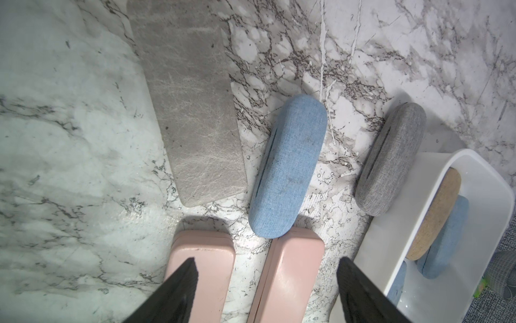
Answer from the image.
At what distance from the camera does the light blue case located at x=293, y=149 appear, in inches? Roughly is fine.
7 in
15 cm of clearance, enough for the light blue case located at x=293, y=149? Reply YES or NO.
YES
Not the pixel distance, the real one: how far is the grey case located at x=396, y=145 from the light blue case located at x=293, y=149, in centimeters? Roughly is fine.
15 cm
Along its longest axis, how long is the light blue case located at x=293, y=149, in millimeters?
152 mm
